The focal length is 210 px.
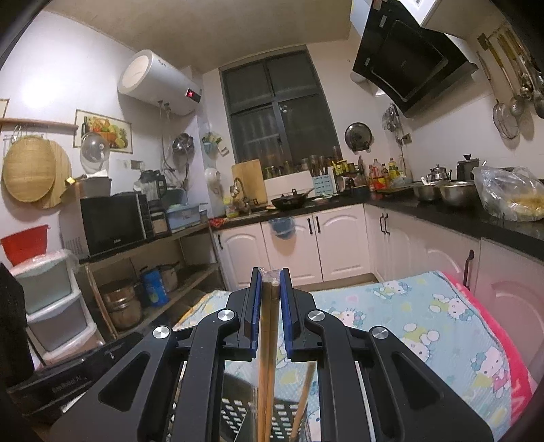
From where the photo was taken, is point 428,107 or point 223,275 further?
point 223,275

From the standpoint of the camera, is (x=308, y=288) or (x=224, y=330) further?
(x=308, y=288)

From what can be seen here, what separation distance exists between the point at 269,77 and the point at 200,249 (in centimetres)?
209.5

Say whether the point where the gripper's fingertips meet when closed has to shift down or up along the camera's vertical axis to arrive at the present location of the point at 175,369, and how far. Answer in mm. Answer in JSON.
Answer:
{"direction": "down", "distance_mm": 18}

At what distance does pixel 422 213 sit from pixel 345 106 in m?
1.743

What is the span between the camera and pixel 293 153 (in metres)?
2.148

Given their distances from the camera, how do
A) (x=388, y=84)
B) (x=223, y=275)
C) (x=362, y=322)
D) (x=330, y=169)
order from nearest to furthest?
(x=362, y=322) < (x=388, y=84) < (x=223, y=275) < (x=330, y=169)

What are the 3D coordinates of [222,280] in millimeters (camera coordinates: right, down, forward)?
(-408, 487, 1712)

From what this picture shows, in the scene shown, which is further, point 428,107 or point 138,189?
point 138,189

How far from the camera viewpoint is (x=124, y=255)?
802 mm

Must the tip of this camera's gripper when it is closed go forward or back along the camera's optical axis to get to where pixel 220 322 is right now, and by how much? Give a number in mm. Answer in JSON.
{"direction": "back", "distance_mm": 57}

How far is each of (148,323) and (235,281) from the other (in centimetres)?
97.5

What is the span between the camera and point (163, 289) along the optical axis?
101.2cm

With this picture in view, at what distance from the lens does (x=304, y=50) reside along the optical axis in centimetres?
185.9

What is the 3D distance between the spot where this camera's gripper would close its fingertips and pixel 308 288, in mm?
1618

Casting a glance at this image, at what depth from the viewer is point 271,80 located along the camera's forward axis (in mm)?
2082

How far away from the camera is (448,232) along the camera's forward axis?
0.454 m

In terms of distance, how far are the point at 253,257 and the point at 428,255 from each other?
1.312 metres

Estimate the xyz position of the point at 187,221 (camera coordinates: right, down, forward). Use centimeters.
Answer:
(-62.3, -1.4, 148.5)

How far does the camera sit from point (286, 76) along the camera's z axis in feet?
6.662

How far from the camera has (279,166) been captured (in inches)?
85.33

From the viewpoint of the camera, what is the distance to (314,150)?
81.65 inches

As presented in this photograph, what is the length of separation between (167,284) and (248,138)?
71.49 inches

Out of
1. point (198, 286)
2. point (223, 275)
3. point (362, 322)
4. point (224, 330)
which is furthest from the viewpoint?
point (223, 275)

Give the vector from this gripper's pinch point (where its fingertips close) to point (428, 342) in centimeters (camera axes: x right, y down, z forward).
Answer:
(28.5, 17.7, 11.8)

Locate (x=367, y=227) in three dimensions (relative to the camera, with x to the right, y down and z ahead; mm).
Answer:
(738, 35, 1476)

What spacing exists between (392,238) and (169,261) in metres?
1.652
